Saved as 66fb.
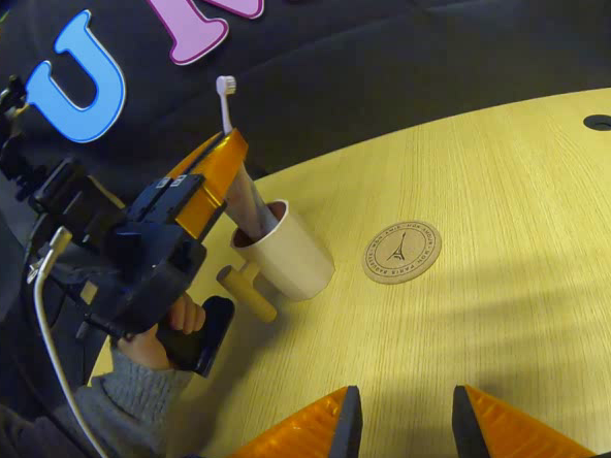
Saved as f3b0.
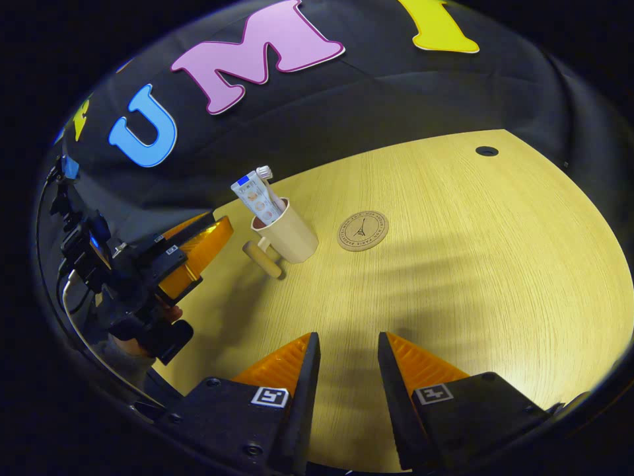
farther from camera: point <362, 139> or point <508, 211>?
Point <362, 139> is the more distant one.
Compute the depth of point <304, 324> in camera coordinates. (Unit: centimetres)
Its depth is about 28.8 centimeters.
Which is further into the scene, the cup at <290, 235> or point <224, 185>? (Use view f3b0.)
Point <224, 185> is further.
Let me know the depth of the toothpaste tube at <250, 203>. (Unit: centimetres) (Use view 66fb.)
34.6 centimeters, roughly.
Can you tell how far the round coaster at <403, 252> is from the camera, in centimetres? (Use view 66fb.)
It's about 34.7 centimeters away.
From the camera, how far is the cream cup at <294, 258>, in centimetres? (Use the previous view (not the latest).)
It's 36.4 centimeters away.
